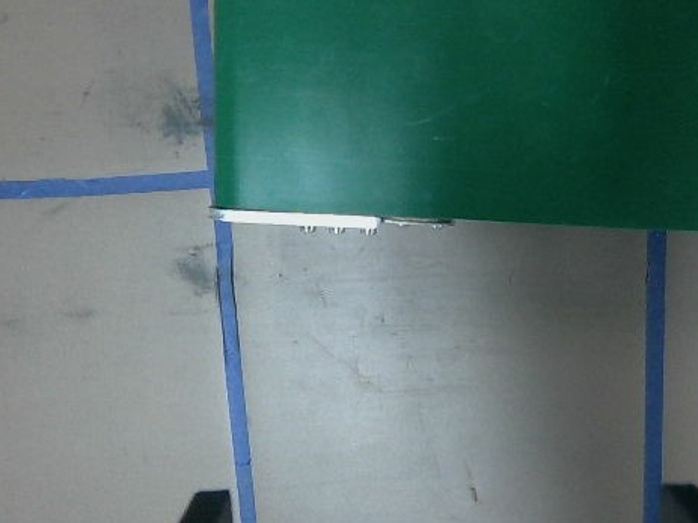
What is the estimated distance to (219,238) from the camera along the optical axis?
0.407 metres

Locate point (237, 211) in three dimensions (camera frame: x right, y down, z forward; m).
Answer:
(-0.051, -0.023, 0.323)

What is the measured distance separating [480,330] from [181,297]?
0.175 meters

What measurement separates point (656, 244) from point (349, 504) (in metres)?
0.236

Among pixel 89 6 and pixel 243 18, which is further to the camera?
pixel 89 6

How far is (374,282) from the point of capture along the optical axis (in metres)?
0.399

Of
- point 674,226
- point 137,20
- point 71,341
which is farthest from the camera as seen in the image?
point 71,341

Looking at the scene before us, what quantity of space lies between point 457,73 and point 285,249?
0.152 metres

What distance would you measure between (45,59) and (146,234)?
113 millimetres

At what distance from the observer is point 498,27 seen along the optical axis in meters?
0.297

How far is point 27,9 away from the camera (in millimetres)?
398

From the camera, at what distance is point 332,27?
0.305 m

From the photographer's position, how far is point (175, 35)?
15.29 inches

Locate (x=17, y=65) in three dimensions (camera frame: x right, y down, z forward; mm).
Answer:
(-188, -111, 405)

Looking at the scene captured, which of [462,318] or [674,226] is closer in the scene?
[674,226]

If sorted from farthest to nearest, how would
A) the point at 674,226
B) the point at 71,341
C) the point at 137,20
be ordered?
1. the point at 71,341
2. the point at 137,20
3. the point at 674,226

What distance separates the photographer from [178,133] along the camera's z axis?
398 millimetres

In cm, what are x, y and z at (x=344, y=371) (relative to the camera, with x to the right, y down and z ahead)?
(-0.2, 6.5, 41.2)

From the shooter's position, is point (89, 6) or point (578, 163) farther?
point (89, 6)

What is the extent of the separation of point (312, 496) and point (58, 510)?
0.165m

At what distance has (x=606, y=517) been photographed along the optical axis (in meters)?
0.406

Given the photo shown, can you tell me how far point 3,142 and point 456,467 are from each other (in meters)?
0.326

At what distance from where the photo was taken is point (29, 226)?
0.422 m
